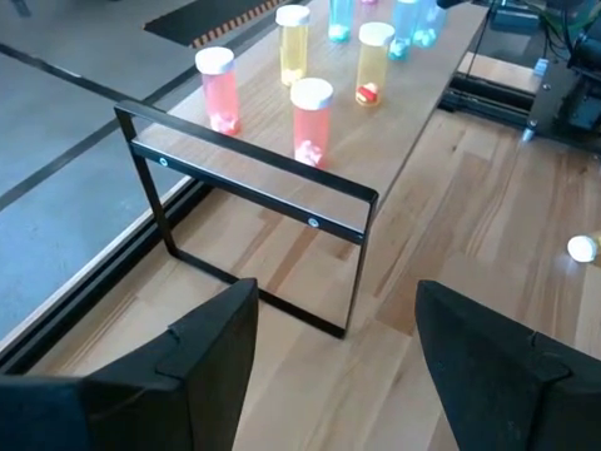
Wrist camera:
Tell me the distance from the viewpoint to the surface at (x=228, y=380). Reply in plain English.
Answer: The camera sees the surface at (x=228, y=380) at a depth of 77 millimeters.
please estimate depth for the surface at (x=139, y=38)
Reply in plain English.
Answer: The estimated depth of the surface at (x=139, y=38) from the camera is 2469 millimeters.
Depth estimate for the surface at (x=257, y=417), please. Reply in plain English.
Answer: The estimated depth of the surface at (x=257, y=417) from the camera is 324 millimeters.
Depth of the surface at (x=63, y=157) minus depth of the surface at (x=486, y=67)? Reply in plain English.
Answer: The depth gap between the surface at (x=486, y=67) and the farther surface at (x=63, y=157) is 1075 millimeters.
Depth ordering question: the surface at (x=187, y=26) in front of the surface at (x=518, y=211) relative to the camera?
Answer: nope
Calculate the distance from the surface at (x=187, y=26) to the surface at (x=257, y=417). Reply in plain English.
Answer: From the surface at (x=187, y=26) to the surface at (x=257, y=417) it is 2787 millimeters.
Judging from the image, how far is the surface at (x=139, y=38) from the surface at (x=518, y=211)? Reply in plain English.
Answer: The surface at (x=139, y=38) and the surface at (x=518, y=211) are 2602 millimeters apart.
